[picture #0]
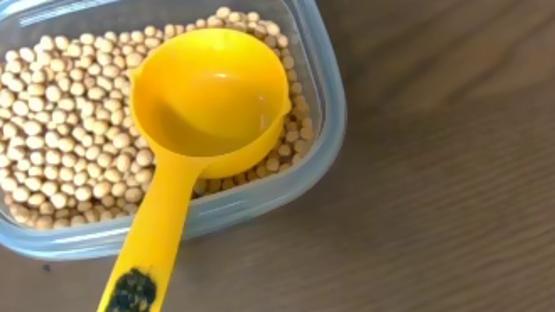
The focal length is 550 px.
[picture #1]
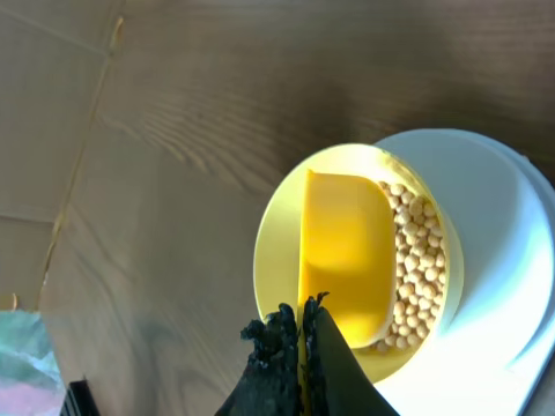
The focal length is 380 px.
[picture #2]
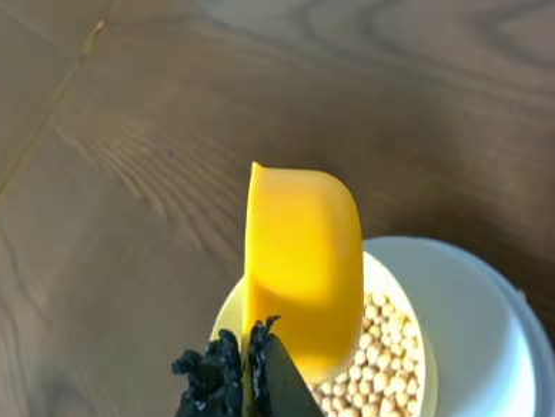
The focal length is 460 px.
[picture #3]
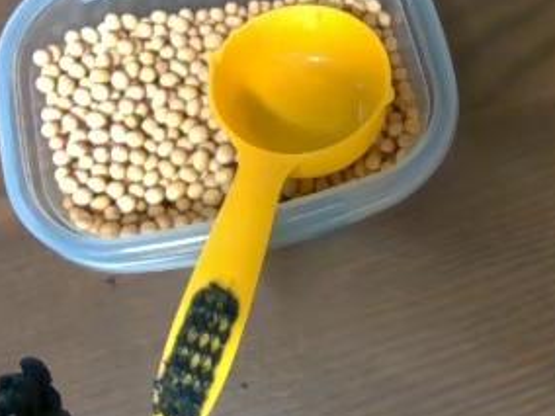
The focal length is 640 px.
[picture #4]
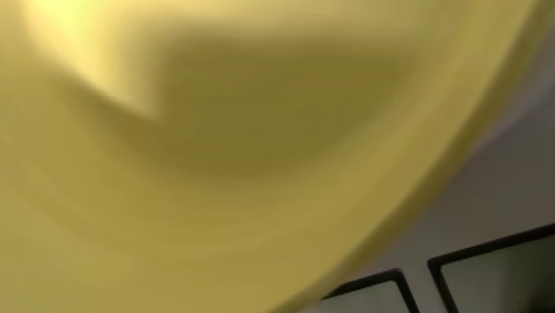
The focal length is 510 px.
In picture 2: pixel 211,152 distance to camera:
18.3 inches.
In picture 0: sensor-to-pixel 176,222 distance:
7.9 inches.
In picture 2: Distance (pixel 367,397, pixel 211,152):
11.9 inches.
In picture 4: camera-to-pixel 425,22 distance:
3.2 inches.
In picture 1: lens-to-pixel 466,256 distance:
7.1 inches.
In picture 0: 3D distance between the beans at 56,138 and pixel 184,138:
2.2 inches.
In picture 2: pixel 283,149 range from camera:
15.9 inches.
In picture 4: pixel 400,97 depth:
3.3 inches.
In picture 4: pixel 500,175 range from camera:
3.6 inches.
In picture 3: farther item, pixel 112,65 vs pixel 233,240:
Pixel 112,65.
